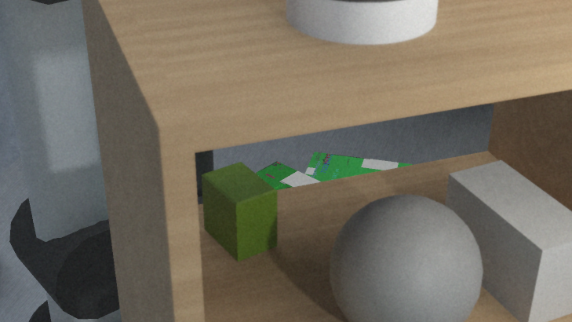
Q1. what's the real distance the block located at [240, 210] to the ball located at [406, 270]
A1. around 106 mm

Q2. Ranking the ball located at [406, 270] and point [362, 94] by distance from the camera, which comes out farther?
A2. the ball located at [406, 270]

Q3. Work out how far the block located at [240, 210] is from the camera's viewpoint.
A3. around 416 mm

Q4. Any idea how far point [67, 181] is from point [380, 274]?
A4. around 407 mm

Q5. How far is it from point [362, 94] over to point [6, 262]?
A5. around 769 mm

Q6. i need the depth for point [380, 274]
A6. around 342 mm

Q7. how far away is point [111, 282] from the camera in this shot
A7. around 737 mm

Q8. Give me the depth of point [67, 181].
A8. around 685 mm

